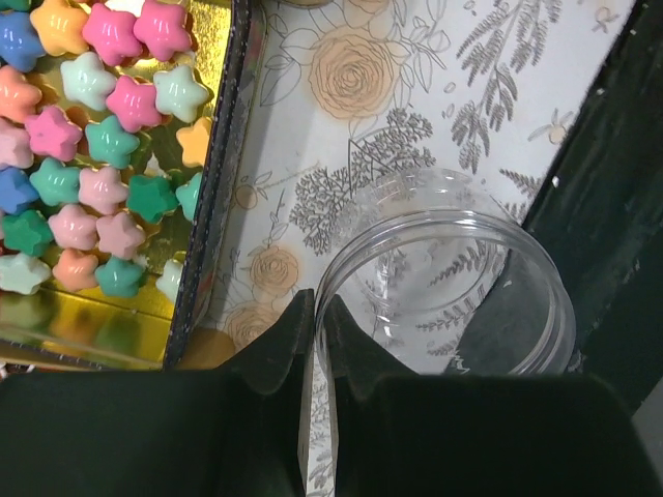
Query: Estimate the camera's range to point [340, 364]. (in centimeters)
Result: 8.3 centimetres
Query: How far does point [194, 174] lie from the point of view of this shot in centimeters?
Result: 19.6 centimetres
Query: what is distance of point [452, 179] to the camera
(in centimeters)
Result: 19.6 centimetres
Query: Point [656, 311] closer than point [24, 27]? Yes or no?
Result: no
Query: quick q: point [328, 161] under 12 centimetres from the cam? Yes or no?
Result: no
Query: Find the distance between point [611, 177] and the camera. (in centimeters)
Result: 20.2 centimetres
Query: If I drew a straight line from point [452, 179] to point [194, 174], how long would it be in centimeters?
Result: 12.5 centimetres
